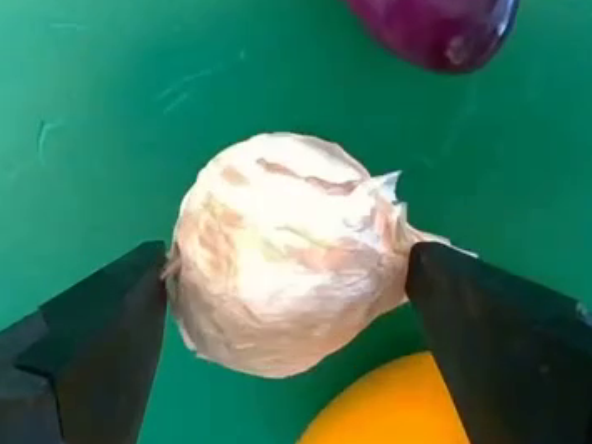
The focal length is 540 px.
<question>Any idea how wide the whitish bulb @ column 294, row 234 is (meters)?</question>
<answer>Maybe 0.049 m.</answer>
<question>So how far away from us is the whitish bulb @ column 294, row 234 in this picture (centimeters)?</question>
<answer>10.1 cm or so.</answer>
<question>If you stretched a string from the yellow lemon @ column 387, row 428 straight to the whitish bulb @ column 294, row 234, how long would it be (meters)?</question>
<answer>0.045 m or so.</answer>
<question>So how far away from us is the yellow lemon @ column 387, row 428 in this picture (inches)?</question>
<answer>Looks like 4.2 in.</answer>
